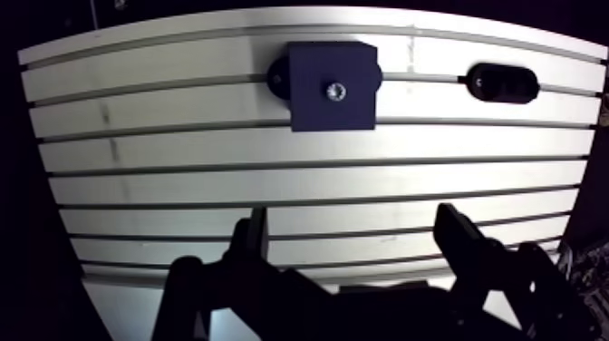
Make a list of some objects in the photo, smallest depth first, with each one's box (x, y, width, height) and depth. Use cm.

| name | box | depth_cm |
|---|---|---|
| dark blue square block | [287, 42, 95, 90] | 27.7 |
| silver metal bolt | [326, 83, 21, 19] | 28.5 |
| black oval plastic part | [266, 56, 24, 45] | 33.7 |
| black oval plastic part | [465, 63, 74, 41] | 33.9 |

